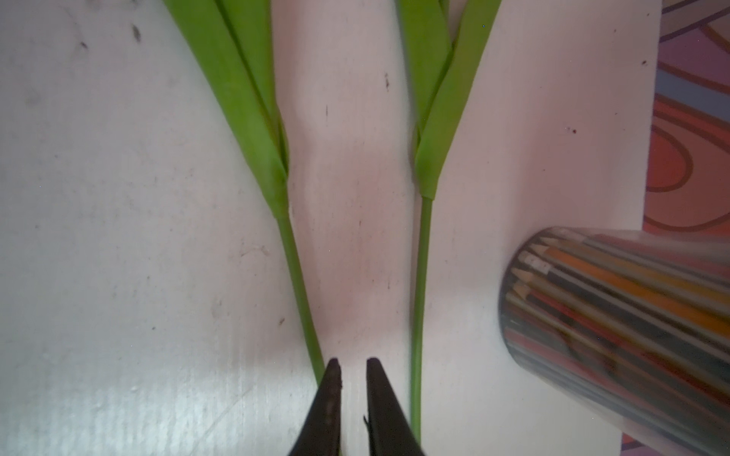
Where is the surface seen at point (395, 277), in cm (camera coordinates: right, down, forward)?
(2.1, 2.3, 12.5)

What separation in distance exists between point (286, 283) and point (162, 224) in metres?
0.050

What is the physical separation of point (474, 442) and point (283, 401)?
0.371 ft

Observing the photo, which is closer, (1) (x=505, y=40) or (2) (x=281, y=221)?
(2) (x=281, y=221)

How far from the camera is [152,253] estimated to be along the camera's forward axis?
9.3cm

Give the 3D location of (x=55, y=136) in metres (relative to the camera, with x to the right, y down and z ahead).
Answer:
(-0.097, -0.028, 0.083)

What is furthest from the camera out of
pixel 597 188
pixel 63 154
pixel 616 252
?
pixel 597 188

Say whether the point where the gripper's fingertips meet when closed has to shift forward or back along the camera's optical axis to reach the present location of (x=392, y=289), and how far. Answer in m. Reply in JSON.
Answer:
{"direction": "forward", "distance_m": 0.029}

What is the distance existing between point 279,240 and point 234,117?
0.150 feet

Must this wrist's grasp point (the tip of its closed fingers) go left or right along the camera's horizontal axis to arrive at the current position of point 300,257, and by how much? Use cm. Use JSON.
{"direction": "left", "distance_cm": 2.3}

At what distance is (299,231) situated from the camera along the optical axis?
0.109 meters

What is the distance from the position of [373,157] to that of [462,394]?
0.422 ft

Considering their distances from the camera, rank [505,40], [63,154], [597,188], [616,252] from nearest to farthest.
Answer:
[63,154]
[616,252]
[505,40]
[597,188]

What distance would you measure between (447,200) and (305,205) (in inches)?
2.87

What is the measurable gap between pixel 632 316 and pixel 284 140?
145 millimetres

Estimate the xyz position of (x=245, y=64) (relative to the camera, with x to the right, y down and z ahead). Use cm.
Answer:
(-3.7, -5.3, 8.8)

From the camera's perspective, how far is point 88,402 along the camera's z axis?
9.0cm

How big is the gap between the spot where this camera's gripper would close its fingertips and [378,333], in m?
0.031

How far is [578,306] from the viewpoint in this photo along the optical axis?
11.2cm

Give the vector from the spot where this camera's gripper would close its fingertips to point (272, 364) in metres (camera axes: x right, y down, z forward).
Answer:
(-0.035, 0.004, 0.014)

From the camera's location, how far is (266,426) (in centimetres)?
11.0

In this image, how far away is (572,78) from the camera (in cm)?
15.4

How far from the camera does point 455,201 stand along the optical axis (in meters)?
0.133

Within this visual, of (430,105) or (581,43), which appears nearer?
(430,105)

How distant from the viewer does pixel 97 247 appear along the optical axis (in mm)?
88

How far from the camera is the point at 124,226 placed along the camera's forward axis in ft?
0.295

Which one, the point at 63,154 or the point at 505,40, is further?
the point at 505,40
